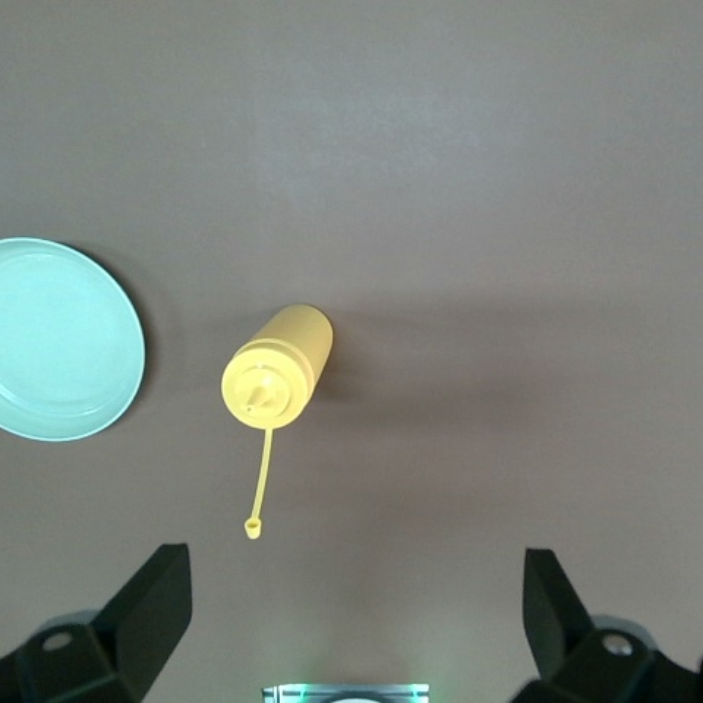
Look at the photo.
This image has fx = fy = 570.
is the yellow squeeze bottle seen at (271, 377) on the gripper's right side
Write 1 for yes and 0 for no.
0
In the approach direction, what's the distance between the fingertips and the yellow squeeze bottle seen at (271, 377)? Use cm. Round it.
23
